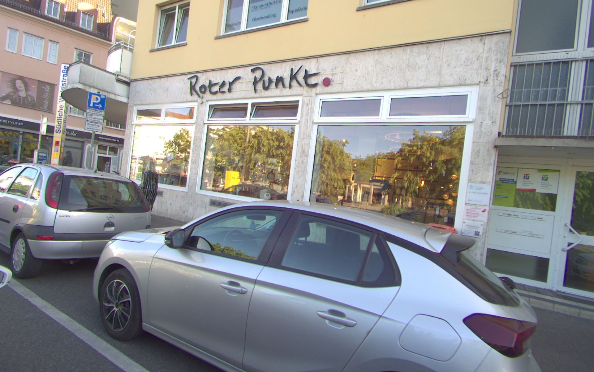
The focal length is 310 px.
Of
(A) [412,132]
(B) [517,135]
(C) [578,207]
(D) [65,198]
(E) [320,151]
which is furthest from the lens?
(E) [320,151]

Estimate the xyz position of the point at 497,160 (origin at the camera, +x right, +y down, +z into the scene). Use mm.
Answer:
(3387, -551, 5187)

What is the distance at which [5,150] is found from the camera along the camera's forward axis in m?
26.0

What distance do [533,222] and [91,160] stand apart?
2871cm

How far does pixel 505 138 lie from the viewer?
5857mm

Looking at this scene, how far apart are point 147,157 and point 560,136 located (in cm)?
1170

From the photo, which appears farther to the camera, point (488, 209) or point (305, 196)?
point (305, 196)

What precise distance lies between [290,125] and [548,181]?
17.2ft

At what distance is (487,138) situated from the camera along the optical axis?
17.2 feet

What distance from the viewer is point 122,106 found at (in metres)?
11.5

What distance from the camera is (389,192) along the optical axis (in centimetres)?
2747

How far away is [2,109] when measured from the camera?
21.4m

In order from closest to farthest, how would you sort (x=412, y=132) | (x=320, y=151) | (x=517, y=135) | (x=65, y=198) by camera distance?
1. (x=65, y=198)
2. (x=517, y=135)
3. (x=412, y=132)
4. (x=320, y=151)

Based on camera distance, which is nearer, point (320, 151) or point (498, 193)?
point (498, 193)

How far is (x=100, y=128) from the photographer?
26.9 ft

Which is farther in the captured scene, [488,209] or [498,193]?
[498,193]

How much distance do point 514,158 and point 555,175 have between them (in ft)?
2.24

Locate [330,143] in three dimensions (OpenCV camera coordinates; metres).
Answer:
(1.61, -2.43, 15.05)

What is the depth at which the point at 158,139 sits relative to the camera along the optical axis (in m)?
11.7

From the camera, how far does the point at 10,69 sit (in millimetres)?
21508

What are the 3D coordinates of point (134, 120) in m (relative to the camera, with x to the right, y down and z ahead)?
(-5.70, -2.48, 10.65)

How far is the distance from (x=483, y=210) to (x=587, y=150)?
1.61 metres

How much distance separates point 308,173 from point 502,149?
3764 mm
